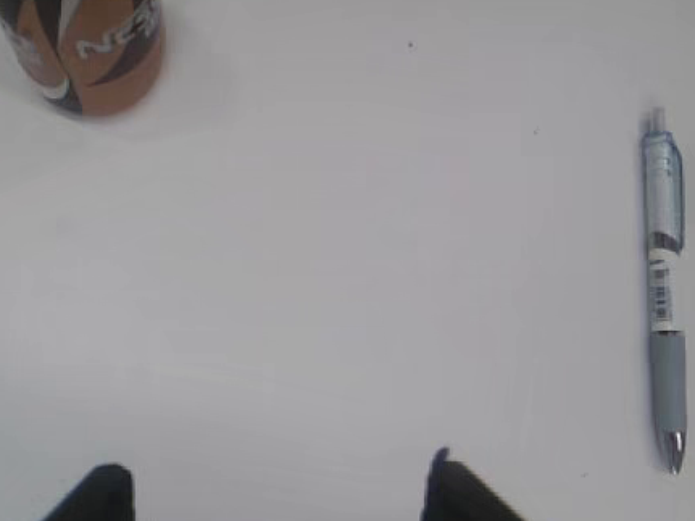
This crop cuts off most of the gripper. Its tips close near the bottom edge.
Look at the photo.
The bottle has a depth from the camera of 9.6 inches.
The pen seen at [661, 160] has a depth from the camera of 13.0 inches.
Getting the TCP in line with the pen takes 6.3 inches to the right and 0.5 inches up.
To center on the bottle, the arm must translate left.
